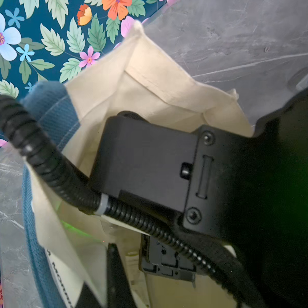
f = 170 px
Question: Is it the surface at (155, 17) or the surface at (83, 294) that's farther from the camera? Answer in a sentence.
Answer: Seen from the camera, of the surface at (155, 17) and the surface at (83, 294) the further one is the surface at (155, 17).

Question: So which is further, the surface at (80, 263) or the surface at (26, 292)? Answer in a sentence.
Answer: Ranking the surface at (80, 263) and the surface at (26, 292) by depth, the farther comes out as the surface at (26, 292).

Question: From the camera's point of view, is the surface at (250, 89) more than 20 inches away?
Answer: nope

